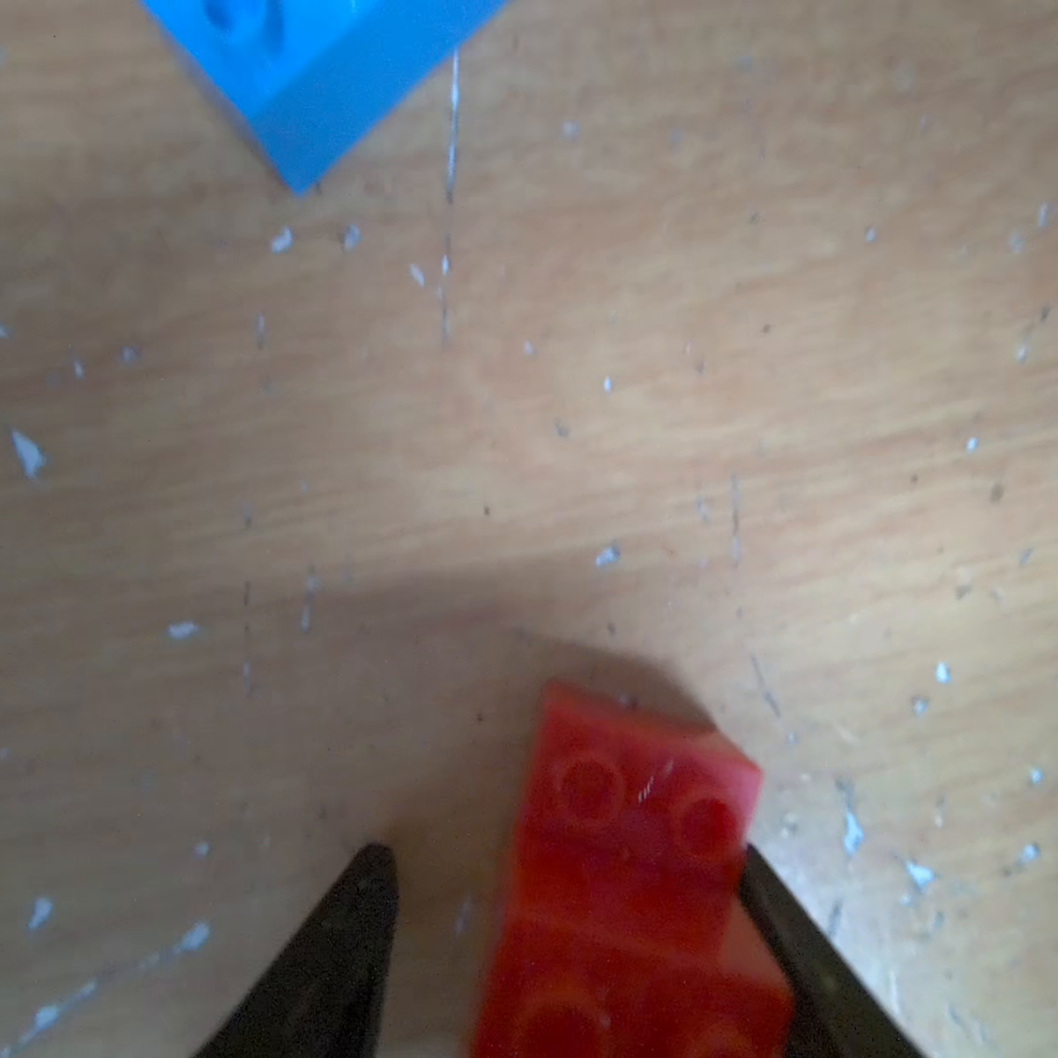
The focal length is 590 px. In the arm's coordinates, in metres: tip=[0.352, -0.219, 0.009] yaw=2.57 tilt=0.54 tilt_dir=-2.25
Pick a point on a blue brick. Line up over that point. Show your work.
Blue brick: at (310, 68)
Going straight down, the gripper lands at: (543, 862)
Error right in the picture ~ -0.033 m
Error up in the picture ~ 0.111 m
Picture right, in the arm's axes = (cos(yaw), sin(yaw)) = (cos(2.57), sin(2.57)) = (-0.841, 0.541)
Picture up, in the arm's axes = (-sin(yaw), cos(yaw)) = (-0.541, -0.841)
Move = error right * picture right + error up * picture up = -0.033 * (-0.841, 0.541) + 0.111 * (-0.541, -0.841) = (-0.032, -0.111) m
Goal = tip + move = (0.352, -0.219) + (-0.032, -0.111) = (0.320, -0.330) m
Distance to move = sqrt((-0.032)**2 + (-0.111)**2) = 0.116 m
Lined up before moving (within 0.02 m)? 0.116 >= 0.02, so no
